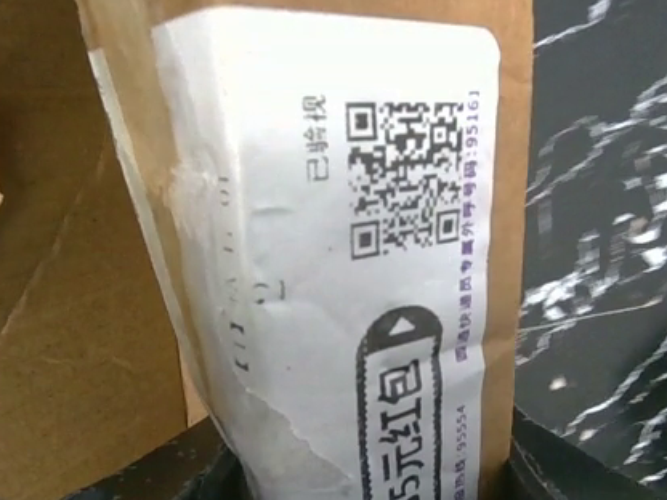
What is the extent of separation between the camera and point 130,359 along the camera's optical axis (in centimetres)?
13.8

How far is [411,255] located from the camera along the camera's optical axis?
72 millimetres

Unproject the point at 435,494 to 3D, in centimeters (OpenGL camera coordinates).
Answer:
(1.4, -3.3, -8.2)

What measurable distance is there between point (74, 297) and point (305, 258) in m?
0.079

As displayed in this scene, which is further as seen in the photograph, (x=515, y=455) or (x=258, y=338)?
(x=515, y=455)

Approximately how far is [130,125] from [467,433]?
0.057 metres

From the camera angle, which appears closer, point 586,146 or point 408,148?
point 408,148

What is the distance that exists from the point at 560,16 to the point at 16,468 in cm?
24.3

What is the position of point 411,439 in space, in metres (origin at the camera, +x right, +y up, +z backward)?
(0.010, -0.024, -0.078)

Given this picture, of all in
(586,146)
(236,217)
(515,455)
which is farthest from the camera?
(586,146)

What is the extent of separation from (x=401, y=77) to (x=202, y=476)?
56mm

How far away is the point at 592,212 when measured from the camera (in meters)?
0.254

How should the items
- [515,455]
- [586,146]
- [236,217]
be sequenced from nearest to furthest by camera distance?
[236,217] < [515,455] < [586,146]

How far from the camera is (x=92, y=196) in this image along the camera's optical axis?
126 mm

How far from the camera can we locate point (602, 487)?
0.243ft

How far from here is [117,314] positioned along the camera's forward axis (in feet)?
0.441

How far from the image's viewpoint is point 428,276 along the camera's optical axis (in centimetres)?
7.4

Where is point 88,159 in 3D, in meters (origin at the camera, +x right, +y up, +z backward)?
(-0.046, 0.017, -0.124)

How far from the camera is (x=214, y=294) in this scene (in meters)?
0.068

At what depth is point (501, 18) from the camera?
73 millimetres

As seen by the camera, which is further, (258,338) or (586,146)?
(586,146)

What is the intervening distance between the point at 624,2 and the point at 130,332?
0.244m
